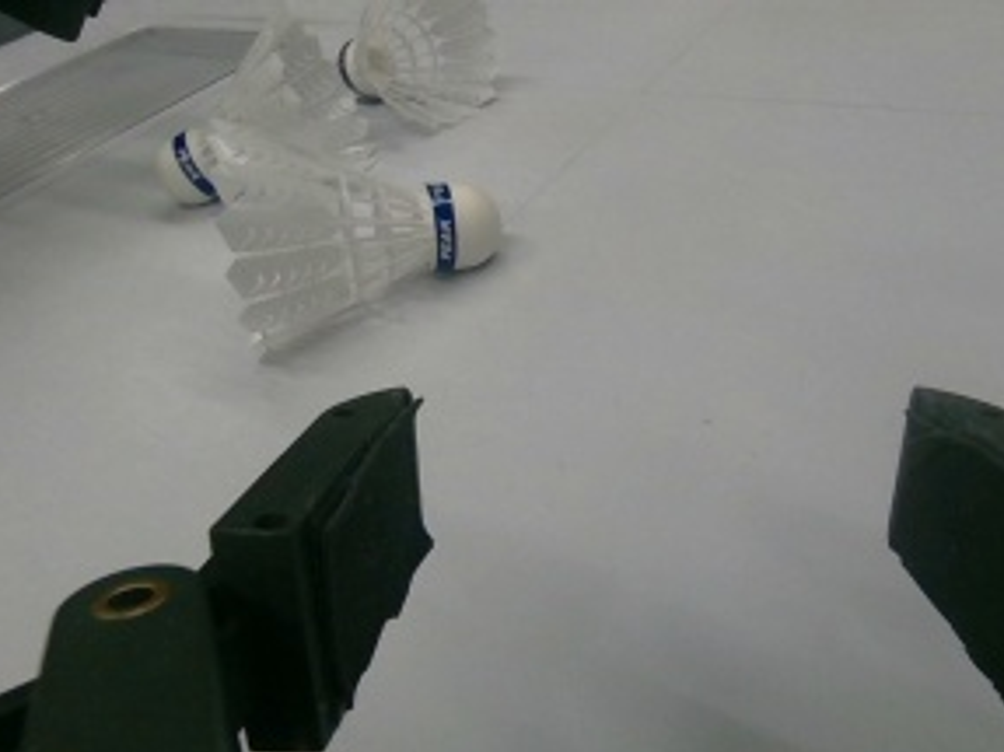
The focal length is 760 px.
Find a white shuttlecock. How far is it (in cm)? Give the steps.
Position in the image: (327, 236)
Opposite edges: (232, 279), (454, 185)
Apparent span = √((454 - 232)² + (279 - 185)²) = 241 px
Actual span ≈ 6.8 cm
Depth = focal length × actual span / apparent span = 760 × 6.8 / 241 = 21.4 cm
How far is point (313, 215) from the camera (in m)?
0.20
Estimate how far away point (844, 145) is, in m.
0.27
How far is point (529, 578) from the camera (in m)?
0.15
